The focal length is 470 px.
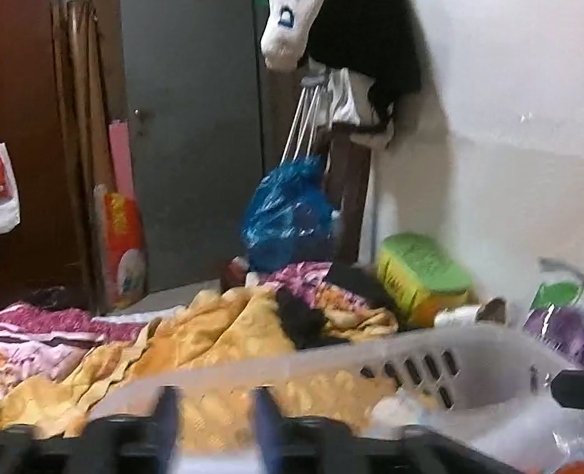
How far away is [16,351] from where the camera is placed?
2.902 ft

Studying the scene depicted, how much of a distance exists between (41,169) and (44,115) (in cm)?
25.6

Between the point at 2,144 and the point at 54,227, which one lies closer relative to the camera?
the point at 2,144

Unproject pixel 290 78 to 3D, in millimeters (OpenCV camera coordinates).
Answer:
(14, -829, 2349)

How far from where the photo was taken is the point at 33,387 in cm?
74.6

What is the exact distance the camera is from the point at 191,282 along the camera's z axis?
2615mm

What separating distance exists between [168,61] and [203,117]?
368 millimetres

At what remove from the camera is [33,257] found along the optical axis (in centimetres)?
198.4

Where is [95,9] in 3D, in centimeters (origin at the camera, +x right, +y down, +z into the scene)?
(-104.4, -133.0, 225.5)

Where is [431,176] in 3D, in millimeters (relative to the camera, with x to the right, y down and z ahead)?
(401, -177, 1288)

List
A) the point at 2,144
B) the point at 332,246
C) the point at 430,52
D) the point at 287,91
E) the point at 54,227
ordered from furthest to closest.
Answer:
1. the point at 287,91
2. the point at 54,227
3. the point at 2,144
4. the point at 332,246
5. the point at 430,52

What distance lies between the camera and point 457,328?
30.6 cm

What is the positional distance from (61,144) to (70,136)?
0.522 feet

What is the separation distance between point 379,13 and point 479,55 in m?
0.306

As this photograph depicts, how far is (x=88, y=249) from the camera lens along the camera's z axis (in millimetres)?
2220

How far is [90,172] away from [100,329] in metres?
1.475

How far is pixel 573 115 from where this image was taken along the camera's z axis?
2.641 feet

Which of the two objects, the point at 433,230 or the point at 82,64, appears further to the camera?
the point at 82,64

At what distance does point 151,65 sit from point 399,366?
237.3cm

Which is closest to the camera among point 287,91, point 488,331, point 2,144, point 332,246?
point 488,331

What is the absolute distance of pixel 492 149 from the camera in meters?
1.052

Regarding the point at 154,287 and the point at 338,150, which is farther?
the point at 154,287

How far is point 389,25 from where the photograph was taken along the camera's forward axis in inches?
46.64
